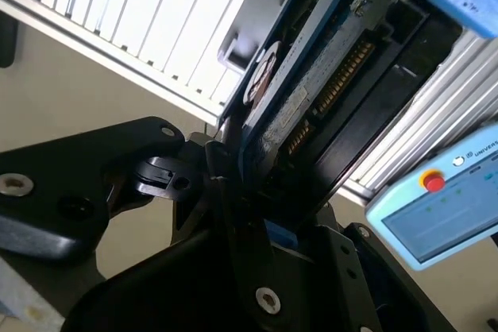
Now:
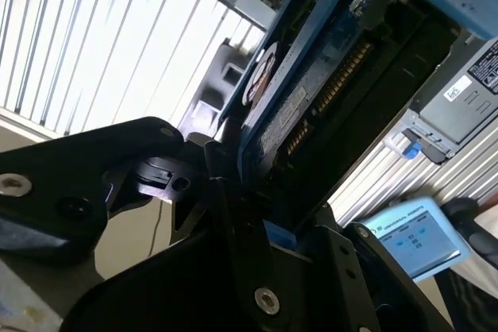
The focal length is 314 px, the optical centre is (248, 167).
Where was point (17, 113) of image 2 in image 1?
[38, 0]
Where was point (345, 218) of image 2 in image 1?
[422, 147]
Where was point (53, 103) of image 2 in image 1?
out of view
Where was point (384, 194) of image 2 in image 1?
[472, 114]
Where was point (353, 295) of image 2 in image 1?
on the gripper
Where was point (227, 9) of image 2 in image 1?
out of view
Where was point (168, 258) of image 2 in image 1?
on the gripper
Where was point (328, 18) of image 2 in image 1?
on the gripper
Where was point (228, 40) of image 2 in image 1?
out of view
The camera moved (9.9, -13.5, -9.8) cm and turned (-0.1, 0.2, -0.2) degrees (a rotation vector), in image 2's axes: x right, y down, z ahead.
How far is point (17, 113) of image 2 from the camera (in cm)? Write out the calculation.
In image 1: (38, 0)
Lens distortion: small
Corrected for the turn = (38, 0) rotated by (0.1, -0.2, 0.2) degrees = (37, -2)
Shift in y = -2 - 113 = -115 px
Pixels from centre = -2 - 167 = -169 px
Depth = (focal length * move down - pixels from centre * move ahead) / shift = (314 * (-13.5) - (-169) * (-9.8)) / (-115) = (-4239 - 1656.2) / (-115) = -5895.2 / (-115) = 51.3 cm
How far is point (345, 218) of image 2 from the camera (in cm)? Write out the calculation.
In image 1: (422, 147)
Lens distortion: small
Corrected for the turn = (422, 147) rotated by (0.1, -0.2, 0.2) degrees = (421, 147)
Shift in x = 421 - 345 = 76 px
Pixels from centre = 421 - 248 = 173 px
Depth = (focal length * move right - pixels from centre * move ahead) / shift = (314 * 9.9 - 173 * (-9.8)) / 76 = (3108.6 - (-1695.4)) / 76 = 4804 / 76 = 63.2 cm
